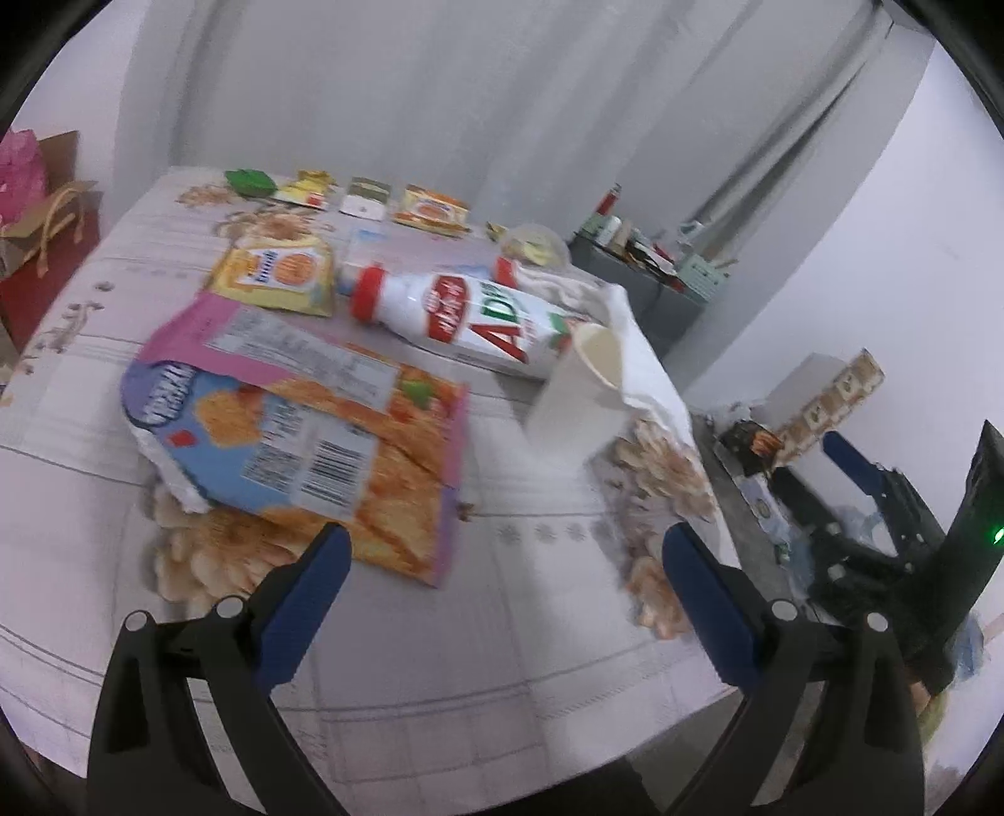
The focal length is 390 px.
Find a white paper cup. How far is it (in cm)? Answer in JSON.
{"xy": [576, 415], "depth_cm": 22.7}
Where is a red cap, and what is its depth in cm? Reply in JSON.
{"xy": [371, 279], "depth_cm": 24.2}
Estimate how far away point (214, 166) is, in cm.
64.3
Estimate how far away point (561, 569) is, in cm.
21.6
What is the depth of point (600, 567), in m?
0.229
